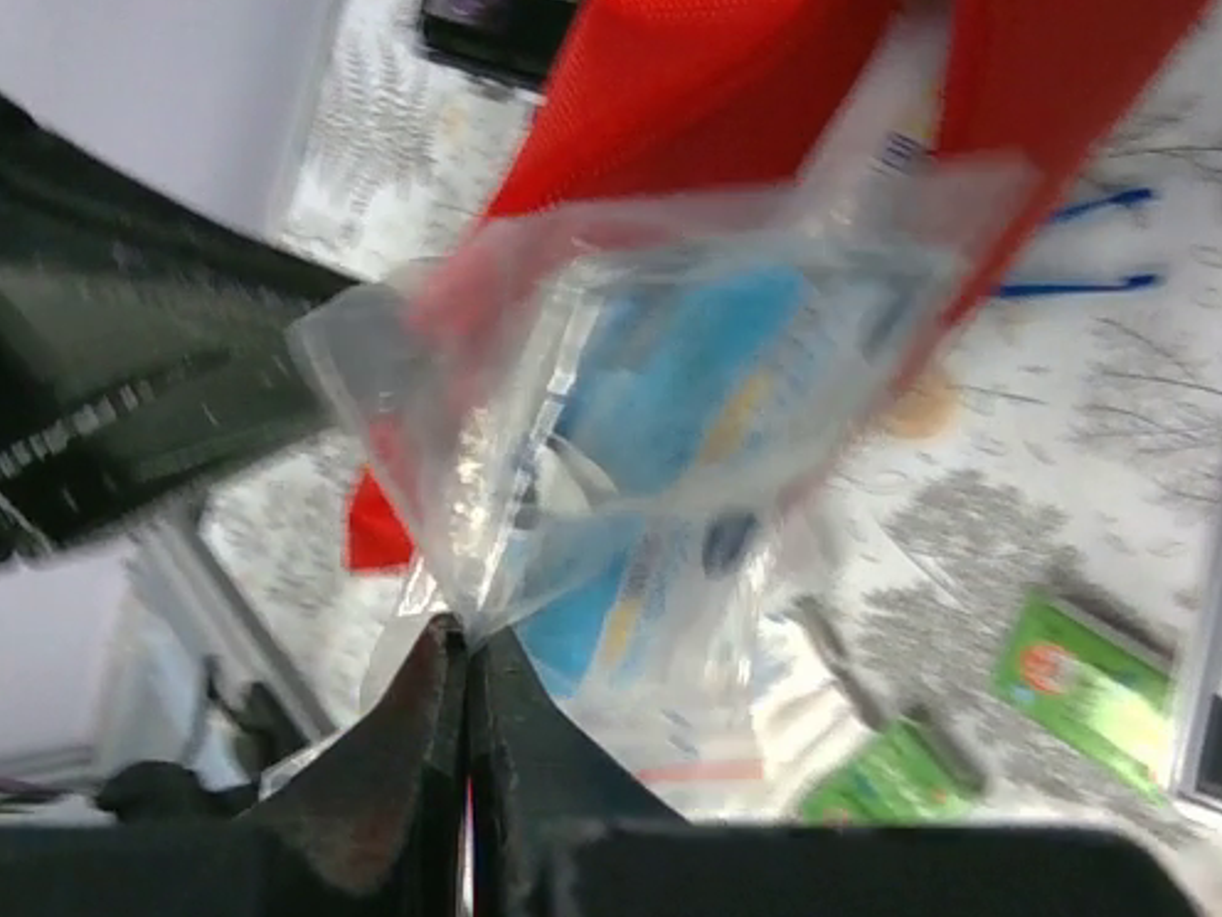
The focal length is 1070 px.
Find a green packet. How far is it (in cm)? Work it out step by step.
Location: (1080, 679)
Endpoints: (1066, 741), (1130, 638)
Span in the image = sqrt((1130 - 1066)^2 + (741 - 638)^2) = 121 px
Physical span ≈ 3.6 cm
Depth = focal length * physical span / span in the image = 1070 * 3.6 / 121 = 31.8 cm
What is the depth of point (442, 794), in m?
0.09
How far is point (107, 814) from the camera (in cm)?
57.4
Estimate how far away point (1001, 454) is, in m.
0.35
